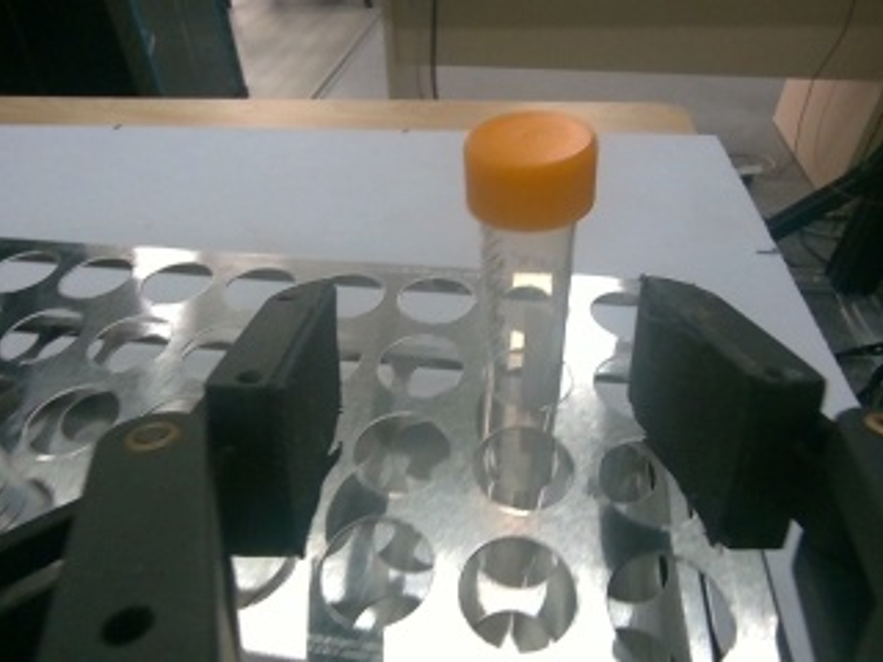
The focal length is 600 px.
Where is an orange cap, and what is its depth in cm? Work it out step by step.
Location: (531, 150)
Endpoints: (467, 171), (594, 171)
Apparent size = 594 − 467 = 127 px
Actual size ≈ 2.0 cm
Depth = focal length × actual size / apparent size = 600 × 2.0 / 127 = 9.4 cm
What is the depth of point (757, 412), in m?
0.07
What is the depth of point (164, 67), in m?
1.54
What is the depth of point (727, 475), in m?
0.08
